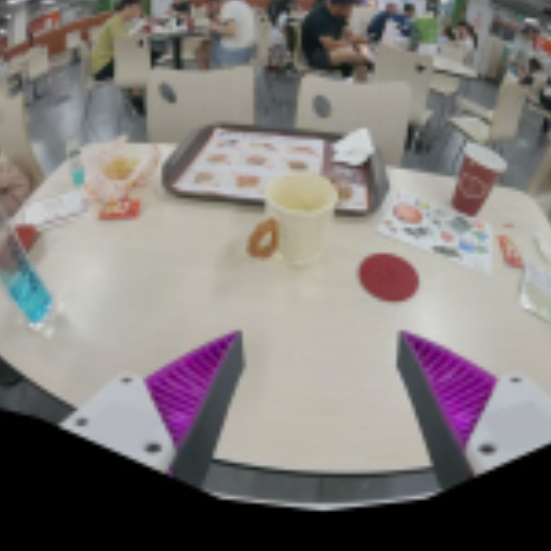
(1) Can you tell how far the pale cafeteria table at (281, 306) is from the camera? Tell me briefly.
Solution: 16.1 in from the camera.
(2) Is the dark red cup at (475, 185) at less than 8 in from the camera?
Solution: No.
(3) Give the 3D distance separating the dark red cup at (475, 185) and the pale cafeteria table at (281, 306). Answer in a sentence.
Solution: I get 16.2 in.
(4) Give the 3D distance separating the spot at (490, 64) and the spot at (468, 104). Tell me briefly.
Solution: Estimated: 170.0 in.
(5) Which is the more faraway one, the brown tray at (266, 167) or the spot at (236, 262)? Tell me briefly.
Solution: The brown tray at (266, 167), by depth.
